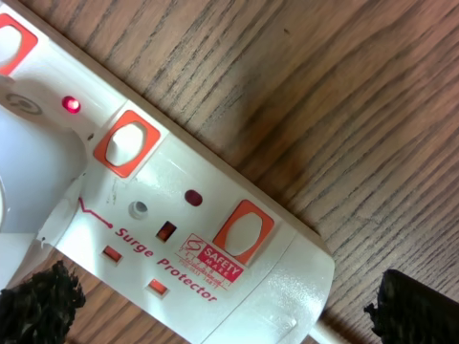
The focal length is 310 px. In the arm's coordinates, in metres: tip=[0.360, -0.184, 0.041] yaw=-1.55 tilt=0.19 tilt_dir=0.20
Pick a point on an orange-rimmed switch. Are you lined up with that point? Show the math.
Orange-rimmed switch: at (246, 229)
Spot straight below the gripper: (231, 247)
Gap right in the picture: about 0.005 m
Gap up in the picture: about 0.007 m
Picture right, in the arm's axes = (cos(yaw), sin(yaw)) = (cos(-1.55), sin(-1.55)) = (0.021, -1.000)
Picture up, in the arm's axes = (-sin(yaw), cos(yaw)) = (1.000, 0.021)
Move = gap right * picture right + gap up * picture up = 0.005 * (0.021, -1.000) + 0.007 * (1.000, 0.021) = (0.007, -0.005) m
New position = tip + move = (0.360, -0.184) + (0.007, -0.005) = (0.367, -0.189) m
Distance to move = sqrt(0.007^2 + (-0.005)^2) = 0.009 m
Lined up (within 0.02 m)? 0.009 < 0.02, so yes
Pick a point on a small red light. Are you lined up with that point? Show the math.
Small red light: at (72, 104)
Spot straight below the gripper: (231, 247)
Gap right in the picture: about -0.058 m
Gap up in the picture: about 0.053 m
Picture right, in the arm's axes = (cos(yaw), sin(yaw)) = (cos(-1.55), sin(-1.55)) = (0.021, -1.000)
Picture up, in the arm's axes = (-sin(yaw), cos(yaw)) = (1.000, 0.021)
Move = gap right * picture right + gap up * picture up = -0.058 * (0.021, -1.000) + 0.053 * (1.000, 0.021) = (0.052, 0.059) m
New position = tip + move = (0.360, -0.184) + (0.052, 0.059) = (0.412, -0.125) m
Distance to move = sqrt(0.052^2 + 0.059^2) = 0.079 m
Lined up (within 0.02 m)? 0.079 >= 0.02, so no
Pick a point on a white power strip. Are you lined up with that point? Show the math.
White power strip: at (178, 233)
Spot straight below the gripper: (231, 247)
Gap right in the picture: about -0.021 m
Gap up in the picture: about 0.005 m
Picture right, in the arm's axes = (cos(yaw), sin(yaw)) = (cos(-1.55), sin(-1.55)) = (0.021, -1.000)
Picture up, in the arm's axes = (-sin(yaw), cos(yaw)) = (1.000, 0.021)
Move = gap right * picture right + gap up * picture up = -0.021 * (0.021, -1.000) + 0.005 * (1.000, 0.021) = (0.005, 0.021) m
New position = tip + move = (0.360, -0.184) + (0.005, 0.021) = (0.365, -0.163) m
Distance to move = sqrt(0.005^2 + 0.021^2) = 0.022 m
Lined up (within 0.02 m)? 0.022 >= 0.02, so no
